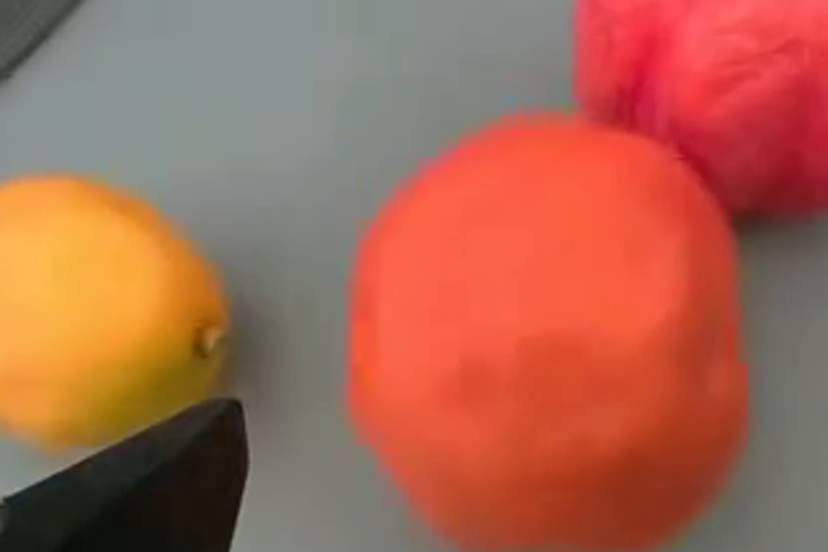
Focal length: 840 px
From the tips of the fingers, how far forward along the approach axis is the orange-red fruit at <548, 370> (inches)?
0.5
